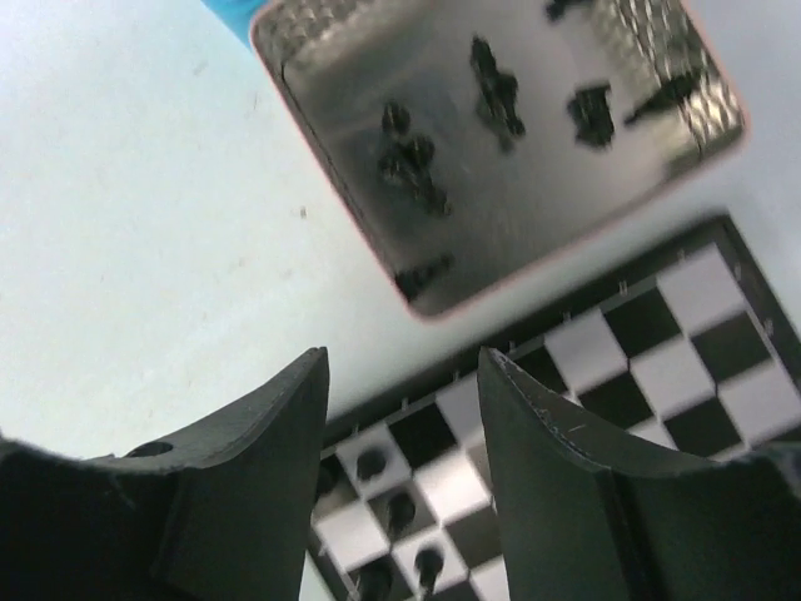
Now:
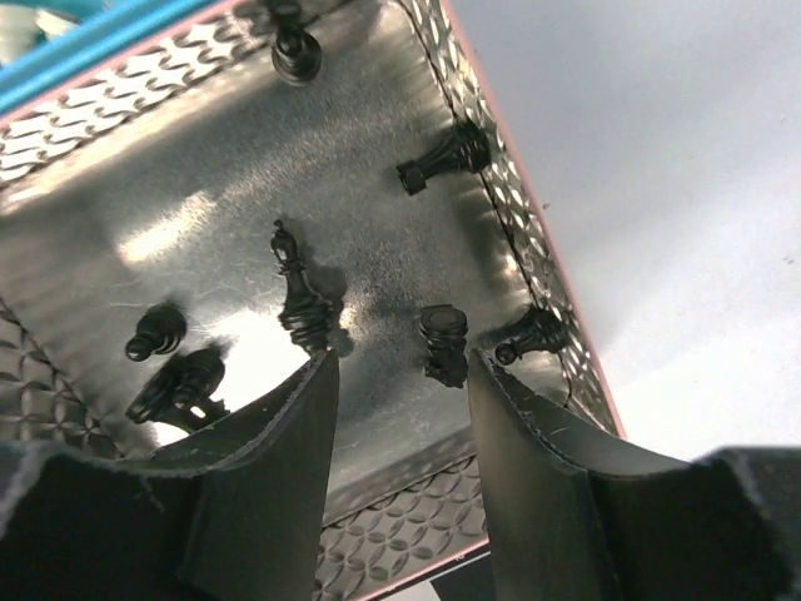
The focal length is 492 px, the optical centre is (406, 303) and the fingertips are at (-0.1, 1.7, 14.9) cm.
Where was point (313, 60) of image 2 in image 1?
out of view
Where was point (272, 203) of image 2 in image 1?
[467, 28]
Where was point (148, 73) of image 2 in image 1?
out of view
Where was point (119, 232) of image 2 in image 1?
[369, 61]
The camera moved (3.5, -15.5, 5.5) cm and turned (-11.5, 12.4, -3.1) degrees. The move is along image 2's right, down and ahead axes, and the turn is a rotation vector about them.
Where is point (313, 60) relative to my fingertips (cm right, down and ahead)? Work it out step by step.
Match in image 1: out of view, so can't triangulate
Depth by eye ≈ 15.2 cm
Right of the camera = (x - centre x) × depth / focal length = (313 - 406) × 15.2 / 492 = -2.9 cm
Down from the camera = (y - centre y) × depth / focal length = (60 - 303) × 15.2 / 492 = -7.5 cm
From the fingertips = (right, down, depth) - fingertips = (-2.9, -7.5, 15.2) - (-0.1, 1.7, 14.9) = (-2.8, -9.2, 0.3) cm
Is that point where the fingertips would close? no
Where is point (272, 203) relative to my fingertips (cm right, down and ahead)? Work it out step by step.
Match in image 1: (467, 28)
Lens distortion: small
With the camera's turn undone = (467, 28) rotated by (11.5, -12.4, 3.1) degrees = (381, -116)
Shift in y = -116 - 203 = -319 px
Pixels from centre = -116 - 303 = -419 px
Depth = (focal length × move down - pixels from centre × move ahead) / shift = (492 × (-15.5) - (-419) × 5.5) / (-319) = (-7626 - (-2304.5)) / (-319) = -5321.5 / (-319) = 16.7 cm
Right of the camera = (x - centre x) × depth / focal length = (272 - 406) × 16.7 / 492 = -4.5 cm
Down from the camera = (y - centre y) × depth / focal length = (203 - 303) × 16.7 / 492 = -3.4 cm
From the fingertips = (right, down, depth) - fingertips = (-4.5, -3.4, 16.7) - (-0.1, 1.7, 14.9) = (-4.4, -5.1, 1.8) cm
Is that point where the fingertips would close? no
